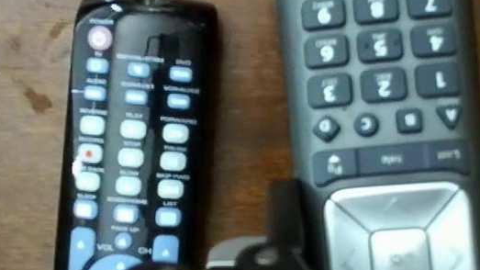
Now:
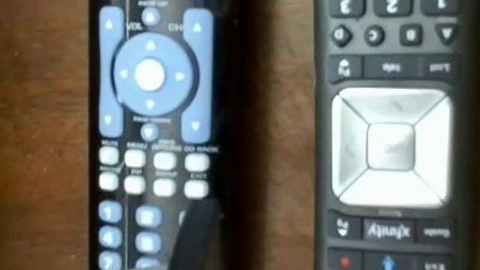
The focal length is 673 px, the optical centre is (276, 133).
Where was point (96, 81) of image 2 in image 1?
out of view
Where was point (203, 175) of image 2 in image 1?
out of view
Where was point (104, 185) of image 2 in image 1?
out of view
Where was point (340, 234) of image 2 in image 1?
out of view
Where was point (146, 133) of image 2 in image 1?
out of view
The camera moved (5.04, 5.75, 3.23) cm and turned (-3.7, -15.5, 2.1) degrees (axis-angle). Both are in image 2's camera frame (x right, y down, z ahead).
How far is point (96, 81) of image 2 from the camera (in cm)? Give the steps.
Same point in image 1: out of view, so can't triangulate
Depth ≈ 21.5 cm
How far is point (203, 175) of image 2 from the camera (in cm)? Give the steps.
Same point in image 1: out of view, so can't triangulate
Depth ≈ 21.0 cm
